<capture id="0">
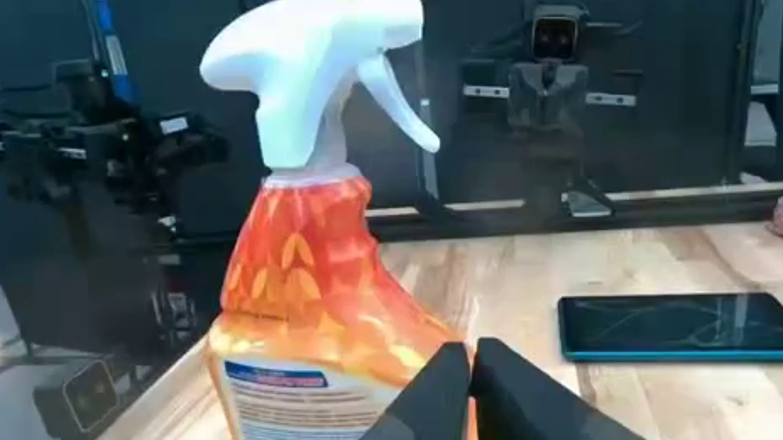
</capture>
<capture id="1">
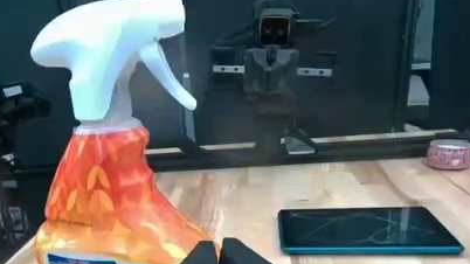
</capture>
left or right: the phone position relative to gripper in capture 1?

right

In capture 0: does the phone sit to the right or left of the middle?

right

